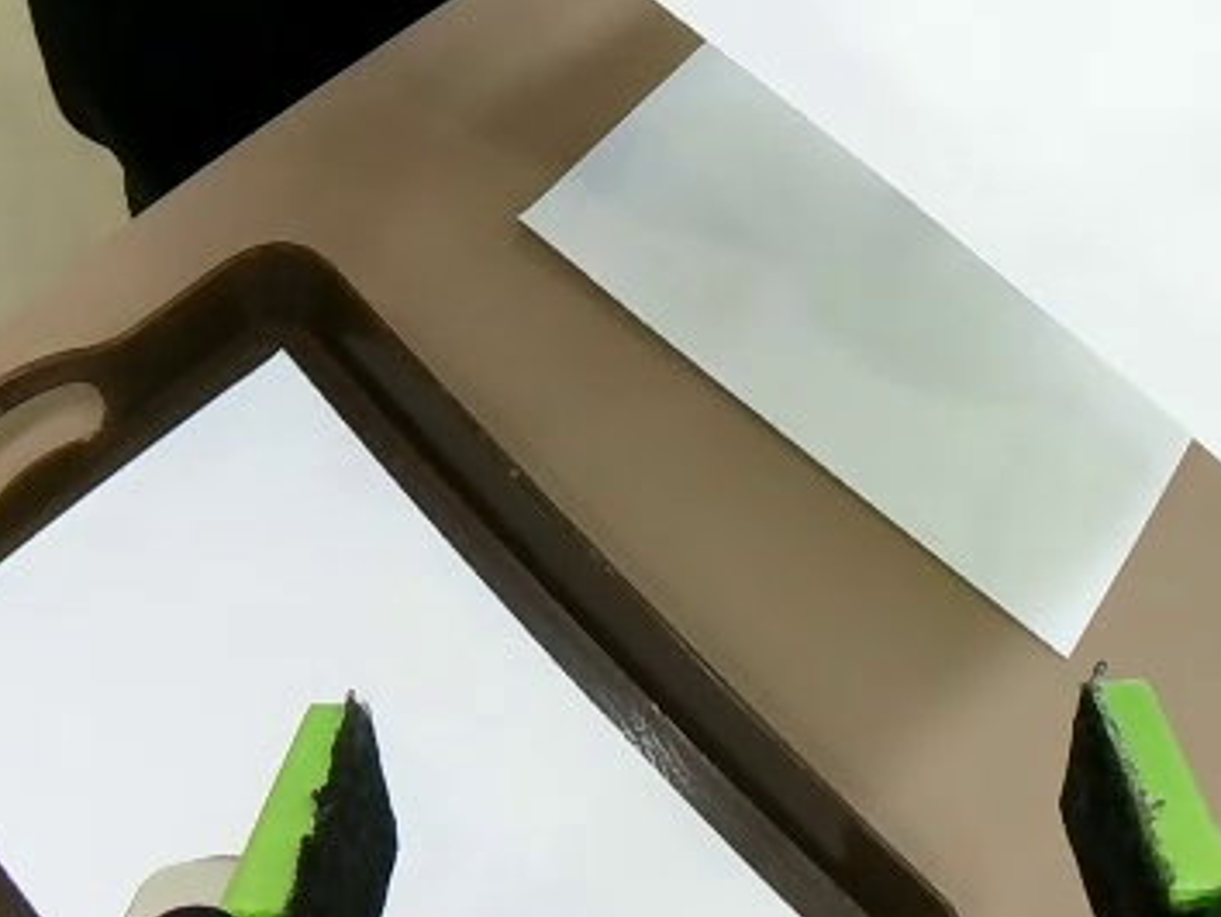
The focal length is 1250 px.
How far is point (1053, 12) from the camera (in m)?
0.389
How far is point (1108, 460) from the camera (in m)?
0.538
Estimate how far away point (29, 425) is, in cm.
44.5
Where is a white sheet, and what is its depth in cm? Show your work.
Location: (715, 215)
Edge pixels: (616, 135), (1129, 543)
Apparent span = sqrt((1129 - 616)^2 + (543 - 135)^2) = 655 px
Real span: about 29.2 cm
Depth = focal length * real span / apparent span = 1250 * 29.2 / 655 = 55.7 cm
